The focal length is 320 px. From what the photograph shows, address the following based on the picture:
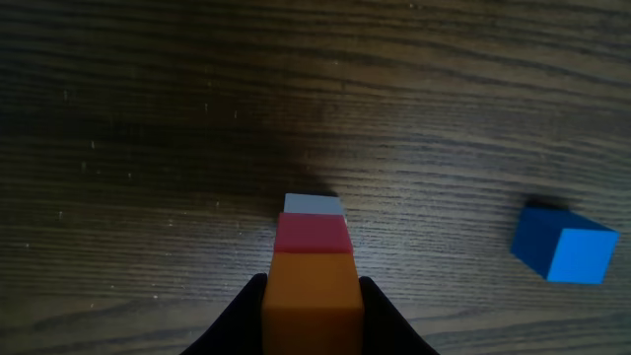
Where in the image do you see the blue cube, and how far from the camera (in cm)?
(565, 245), 13.7 cm

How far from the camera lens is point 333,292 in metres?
0.085

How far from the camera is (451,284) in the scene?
0.170 metres

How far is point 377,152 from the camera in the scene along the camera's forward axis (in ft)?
0.490

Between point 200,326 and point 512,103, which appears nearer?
point 512,103

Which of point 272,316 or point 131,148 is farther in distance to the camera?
point 131,148

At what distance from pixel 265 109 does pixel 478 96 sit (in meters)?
0.097

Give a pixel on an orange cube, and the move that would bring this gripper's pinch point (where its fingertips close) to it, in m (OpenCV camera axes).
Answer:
[311, 286], offset (0.000, -0.006, -0.010)

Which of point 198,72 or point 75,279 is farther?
point 75,279

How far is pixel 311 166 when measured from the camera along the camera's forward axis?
0.492ft

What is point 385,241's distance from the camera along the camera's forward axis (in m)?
0.161

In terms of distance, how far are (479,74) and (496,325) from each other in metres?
0.137

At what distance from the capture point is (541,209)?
15.8cm

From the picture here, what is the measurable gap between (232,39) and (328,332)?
0.386 feet

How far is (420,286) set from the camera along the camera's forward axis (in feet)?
0.555

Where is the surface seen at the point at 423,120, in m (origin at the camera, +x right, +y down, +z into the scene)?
(0.053, -0.026, 0.147)

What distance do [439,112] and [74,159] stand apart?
0.168m

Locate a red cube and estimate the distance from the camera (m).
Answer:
(313, 234), 0.114 m

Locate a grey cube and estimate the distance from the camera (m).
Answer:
(315, 205), 0.144 m

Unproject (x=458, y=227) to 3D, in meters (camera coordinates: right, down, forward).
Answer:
(0.076, 0.025, 0.161)

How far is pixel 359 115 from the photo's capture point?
0.145m
